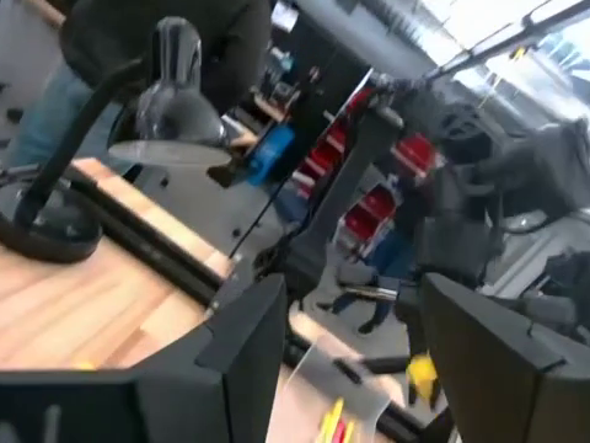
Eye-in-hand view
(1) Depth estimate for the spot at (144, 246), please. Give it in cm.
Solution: 61.6 cm
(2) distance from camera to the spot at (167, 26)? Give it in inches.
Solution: 17.2 in
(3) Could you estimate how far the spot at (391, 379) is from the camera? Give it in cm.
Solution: 79.2 cm
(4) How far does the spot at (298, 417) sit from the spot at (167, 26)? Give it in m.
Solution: 0.505 m
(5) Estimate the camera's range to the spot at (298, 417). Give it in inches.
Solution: 21.0 in
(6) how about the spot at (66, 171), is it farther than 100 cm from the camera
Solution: Nope
